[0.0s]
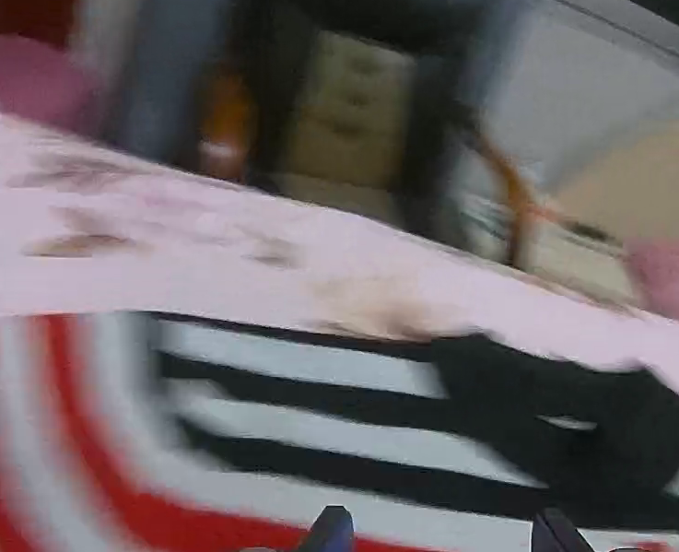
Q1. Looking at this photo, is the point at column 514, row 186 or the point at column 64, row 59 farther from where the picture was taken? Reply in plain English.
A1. My answer is the point at column 64, row 59.

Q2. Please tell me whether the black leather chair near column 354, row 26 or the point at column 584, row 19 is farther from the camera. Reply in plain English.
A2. I'd go with the point at column 584, row 19.

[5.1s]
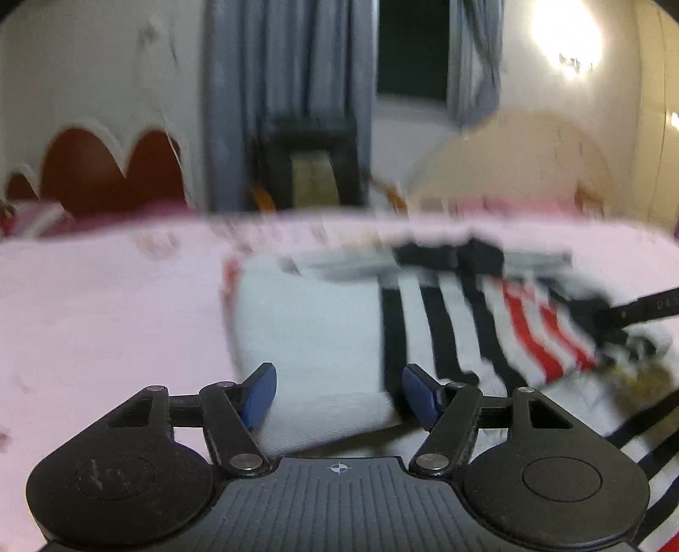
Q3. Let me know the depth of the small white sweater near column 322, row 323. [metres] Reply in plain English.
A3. 0.23 m from the camera.

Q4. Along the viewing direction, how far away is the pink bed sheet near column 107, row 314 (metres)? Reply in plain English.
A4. Close to 0.24 m.

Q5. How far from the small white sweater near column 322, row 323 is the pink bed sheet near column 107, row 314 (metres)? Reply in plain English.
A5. It's about 0.21 m.

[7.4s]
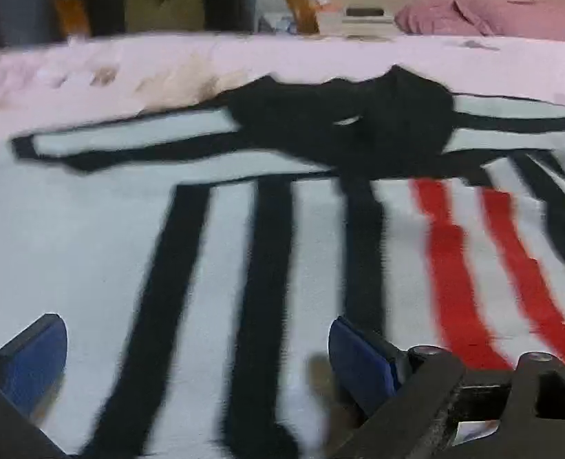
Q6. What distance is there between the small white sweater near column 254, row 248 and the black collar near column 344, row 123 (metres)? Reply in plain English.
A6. About 0.12 m, straight-line.

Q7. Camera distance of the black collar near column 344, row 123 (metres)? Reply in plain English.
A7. Close to 0.29 m.

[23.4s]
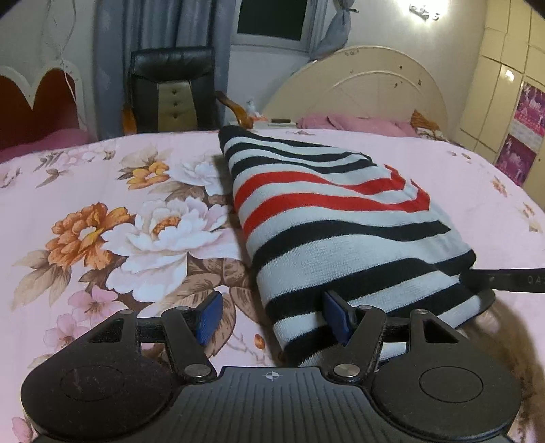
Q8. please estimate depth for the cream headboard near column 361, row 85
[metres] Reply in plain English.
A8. Roughly 1.54 m.

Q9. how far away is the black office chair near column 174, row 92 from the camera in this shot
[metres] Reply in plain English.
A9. The camera is 1.05 m from the black office chair near column 174, row 92.

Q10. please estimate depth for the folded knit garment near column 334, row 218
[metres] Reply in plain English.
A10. About 0.18 m from the camera.

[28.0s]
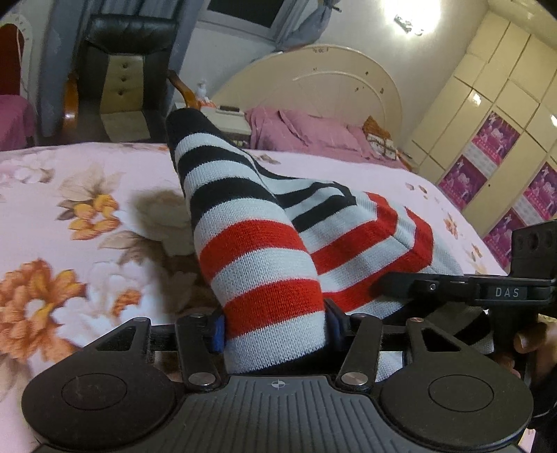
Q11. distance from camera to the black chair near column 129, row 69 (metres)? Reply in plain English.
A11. Looks like 0.81 m.

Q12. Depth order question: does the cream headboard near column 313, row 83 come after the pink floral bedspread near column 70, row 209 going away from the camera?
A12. yes

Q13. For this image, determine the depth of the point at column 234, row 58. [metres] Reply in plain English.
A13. Somewhere near 1.27 m.

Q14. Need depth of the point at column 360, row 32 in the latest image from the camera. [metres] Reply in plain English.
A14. I'd say 1.33 m.

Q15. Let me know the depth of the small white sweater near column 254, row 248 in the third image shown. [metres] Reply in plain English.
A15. Around 0.20 m.

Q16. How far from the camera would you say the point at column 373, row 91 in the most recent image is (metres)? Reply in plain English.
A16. The camera is 1.79 m from the point at column 373, row 91 in the most recent image.

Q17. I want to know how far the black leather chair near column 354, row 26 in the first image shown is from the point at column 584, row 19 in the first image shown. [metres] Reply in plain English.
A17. Estimated: 0.62 m.

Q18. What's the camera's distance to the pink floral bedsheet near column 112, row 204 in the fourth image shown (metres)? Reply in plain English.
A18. Roughly 0.23 m.

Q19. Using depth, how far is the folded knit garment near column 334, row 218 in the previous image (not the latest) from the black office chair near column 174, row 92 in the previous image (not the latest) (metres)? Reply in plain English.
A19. 1.23 m

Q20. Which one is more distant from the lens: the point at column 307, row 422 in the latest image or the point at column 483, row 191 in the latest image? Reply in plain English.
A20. The point at column 483, row 191 in the latest image, it's more distant.

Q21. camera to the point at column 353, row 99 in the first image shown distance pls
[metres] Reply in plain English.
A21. I'd say 1.27 m.

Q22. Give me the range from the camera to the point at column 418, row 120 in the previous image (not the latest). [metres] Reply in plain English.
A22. It's roughly 1.81 m from the lens.

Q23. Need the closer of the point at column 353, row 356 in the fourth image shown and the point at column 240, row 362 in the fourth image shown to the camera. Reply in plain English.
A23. It looks like the point at column 353, row 356 in the fourth image shown is nearer.

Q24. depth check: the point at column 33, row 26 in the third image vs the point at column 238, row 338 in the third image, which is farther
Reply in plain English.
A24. The point at column 33, row 26 in the third image, I'd say.

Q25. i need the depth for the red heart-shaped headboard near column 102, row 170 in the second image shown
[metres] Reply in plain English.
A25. Roughly 1.22 m from the viewpoint.

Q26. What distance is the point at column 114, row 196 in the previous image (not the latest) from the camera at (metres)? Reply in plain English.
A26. I'd estimate 0.24 m.

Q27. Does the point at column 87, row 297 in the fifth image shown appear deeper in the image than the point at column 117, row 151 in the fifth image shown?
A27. no

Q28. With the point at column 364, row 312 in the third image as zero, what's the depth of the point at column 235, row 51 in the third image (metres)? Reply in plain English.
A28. About 0.18 m further away.

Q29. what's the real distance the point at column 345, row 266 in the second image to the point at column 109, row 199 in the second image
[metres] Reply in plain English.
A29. Best guess: 1.63 m.

